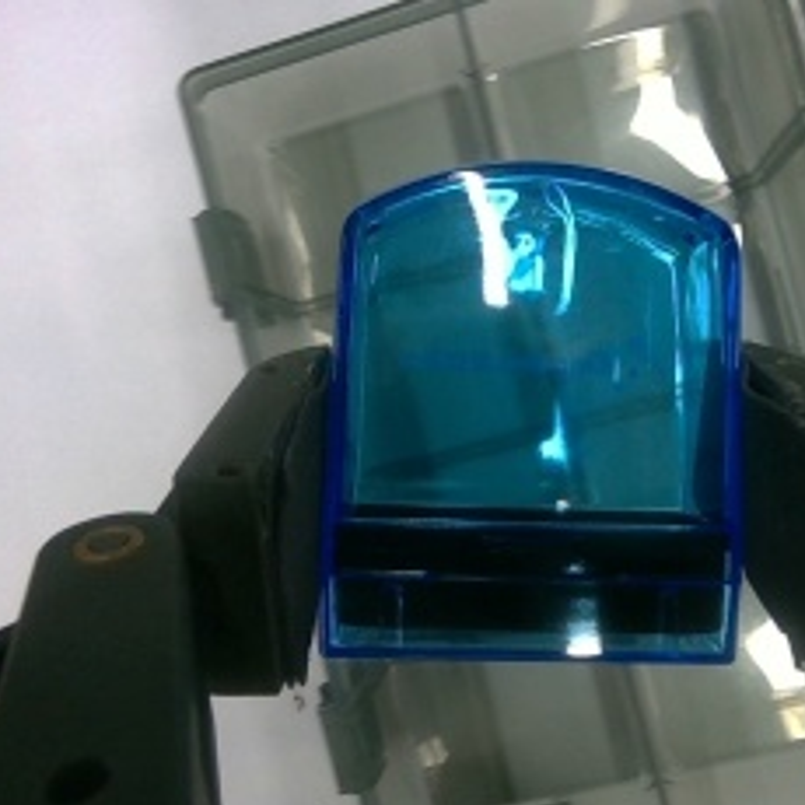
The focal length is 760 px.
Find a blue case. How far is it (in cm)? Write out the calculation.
Position in the image: (533, 411)
Edges: (525, 661), (531, 164)
Size in pixels = √((531 - 525)² + (661 - 164)²) = 497 px
Real size ≈ 5.8 cm
Depth = focal length · real size / size in pixels = 760 · 5.8 / 497 = 8.9 cm
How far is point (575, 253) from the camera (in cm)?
9.0
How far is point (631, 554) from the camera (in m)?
0.086
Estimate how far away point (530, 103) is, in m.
0.201
